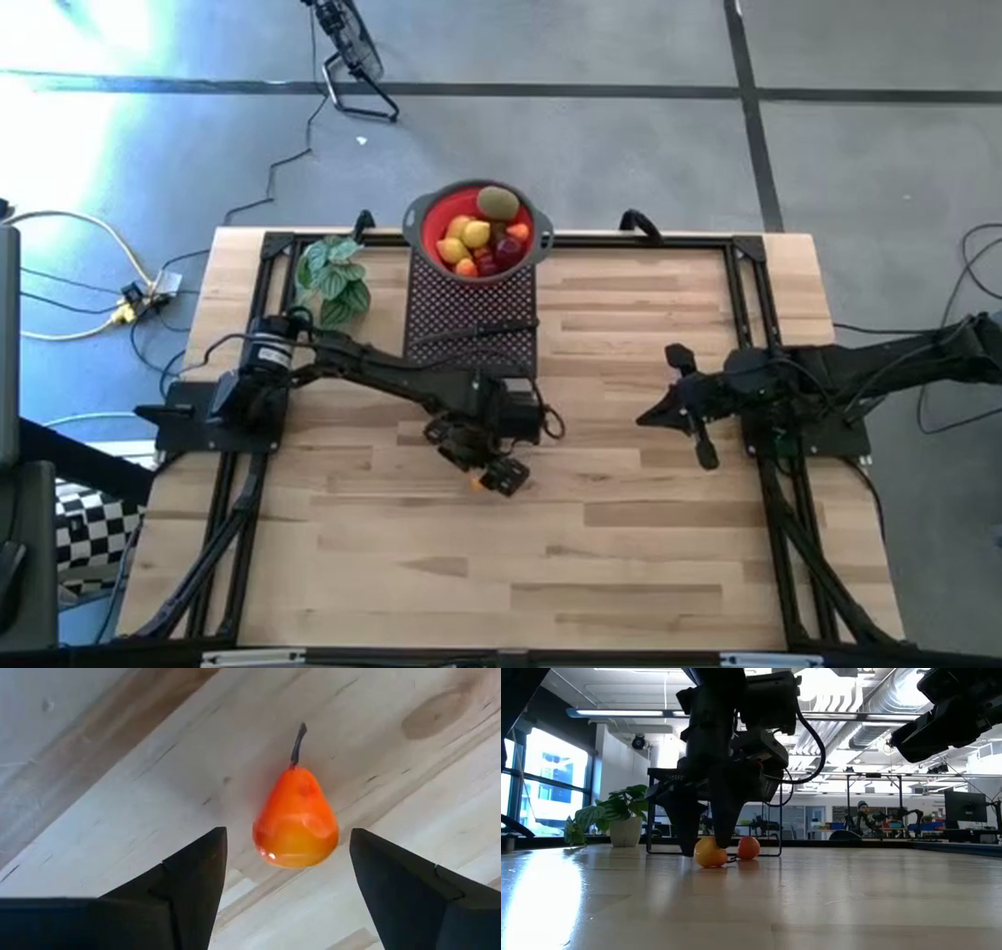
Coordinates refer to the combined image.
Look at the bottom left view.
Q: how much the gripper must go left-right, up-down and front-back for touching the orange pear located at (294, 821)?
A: For the tool tip to get to the orange pear located at (294, 821), move it 0 millimetres to the right, 14 millimetres up and 9 millimetres back.
